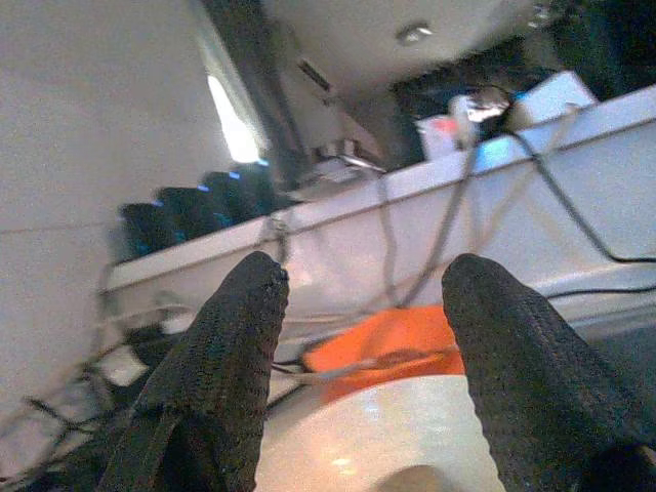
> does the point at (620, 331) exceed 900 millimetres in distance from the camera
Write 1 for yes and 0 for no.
0
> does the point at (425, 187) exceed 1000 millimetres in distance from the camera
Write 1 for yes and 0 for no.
0
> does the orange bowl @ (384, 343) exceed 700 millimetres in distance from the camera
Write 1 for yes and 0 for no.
0
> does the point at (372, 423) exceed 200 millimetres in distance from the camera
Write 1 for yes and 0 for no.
1
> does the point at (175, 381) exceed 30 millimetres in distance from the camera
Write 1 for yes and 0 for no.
1
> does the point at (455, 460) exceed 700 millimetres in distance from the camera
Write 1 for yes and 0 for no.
0
